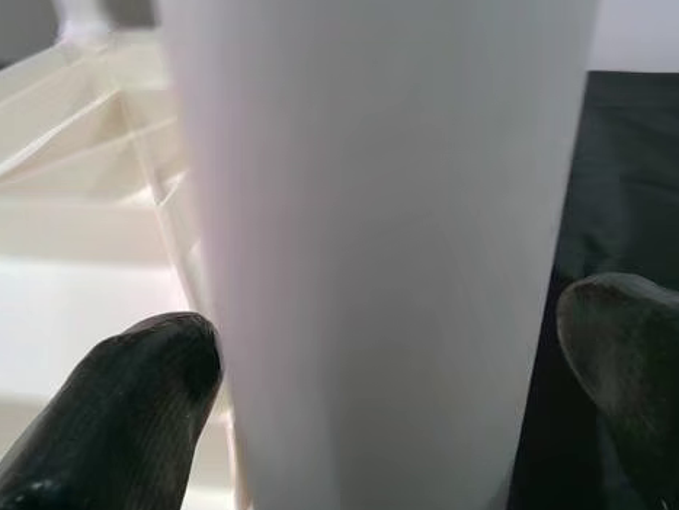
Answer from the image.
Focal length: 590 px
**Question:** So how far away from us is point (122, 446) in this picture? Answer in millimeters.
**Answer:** It's 65 mm away.

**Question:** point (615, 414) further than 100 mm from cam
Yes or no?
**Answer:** No

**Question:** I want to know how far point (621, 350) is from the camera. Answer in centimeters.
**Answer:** Point (621, 350) sits about 7.9 cm away.

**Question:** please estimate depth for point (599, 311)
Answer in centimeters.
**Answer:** It's roughly 8.2 cm from the lens.

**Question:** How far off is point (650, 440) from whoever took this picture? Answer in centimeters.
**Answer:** It's about 7.0 cm away.

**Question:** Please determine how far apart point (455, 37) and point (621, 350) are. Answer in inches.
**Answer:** Best guess: 2.2 in.

